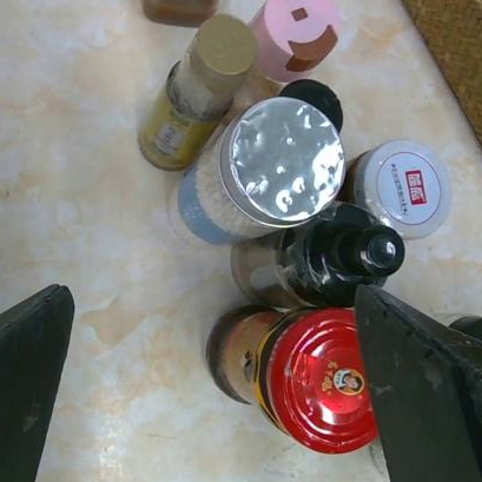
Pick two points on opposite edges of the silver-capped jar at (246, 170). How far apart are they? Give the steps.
Actual size ≈ 5.2 cm
Edges: (217, 140), (299, 223)
Apparent size = √((299 − 217)² + (223 − 140)²) = 117 px
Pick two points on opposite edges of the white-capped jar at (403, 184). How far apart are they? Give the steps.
Actual size ≈ 6.4 cm
Edges: (360, 155), (447, 214)
Apparent size = √((447 − 360)² + (214 − 155)²) = 105 px
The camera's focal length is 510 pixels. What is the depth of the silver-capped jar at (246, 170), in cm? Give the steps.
Depth = focal length × actual size ÷ apparent size = 510 × 5.2 ÷ 117 = 22.7 cm
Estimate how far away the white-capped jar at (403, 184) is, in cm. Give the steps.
Depth = focal length × actual size ÷ apparent size = 510 × 6.4 ÷ 105 = 31.1 cm
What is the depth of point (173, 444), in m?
0.343
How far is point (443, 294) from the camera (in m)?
0.411
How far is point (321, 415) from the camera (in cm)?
22.8
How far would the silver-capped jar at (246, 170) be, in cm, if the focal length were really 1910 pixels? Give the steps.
Depth = focal length × actual size ÷ apparent size = 1910 × 5.2 ÷ 117 = 84.9 cm
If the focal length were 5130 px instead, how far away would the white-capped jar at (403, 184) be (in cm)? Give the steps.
Depth = focal length × actual size ÷ apparent size = 5130 × 6.4 ÷ 105 = 312.7 cm
